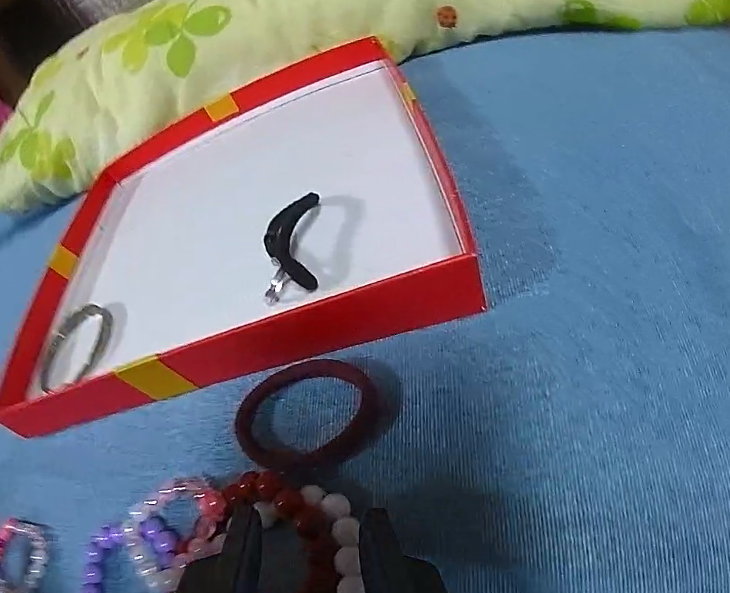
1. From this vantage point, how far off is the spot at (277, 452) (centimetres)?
Maybe 16.0cm.
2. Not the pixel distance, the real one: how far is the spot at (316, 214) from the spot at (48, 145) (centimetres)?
That's roughly 34.7cm.
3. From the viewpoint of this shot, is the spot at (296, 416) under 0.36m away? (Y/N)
Y
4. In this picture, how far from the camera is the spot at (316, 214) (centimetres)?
That's 23.9cm.
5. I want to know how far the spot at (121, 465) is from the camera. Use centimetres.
18.1cm or so.
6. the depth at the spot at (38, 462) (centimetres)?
Depth: 20.5cm.
